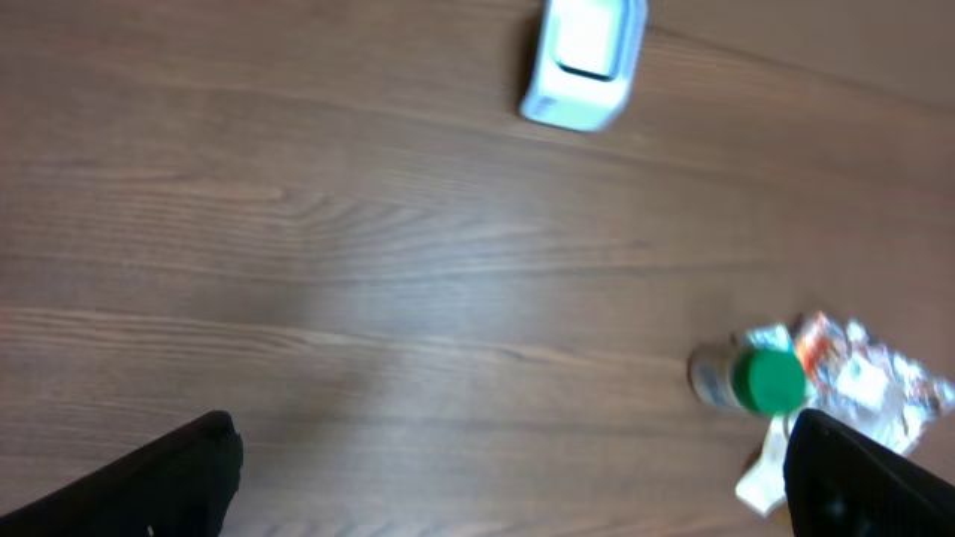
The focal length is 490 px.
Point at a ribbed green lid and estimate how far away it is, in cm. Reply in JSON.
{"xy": [767, 373], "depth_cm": 44.5}
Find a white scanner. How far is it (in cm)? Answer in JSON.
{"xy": [591, 32], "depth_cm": 44.9}
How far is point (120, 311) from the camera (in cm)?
39.0
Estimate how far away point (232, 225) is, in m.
0.421
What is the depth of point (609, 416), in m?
0.491
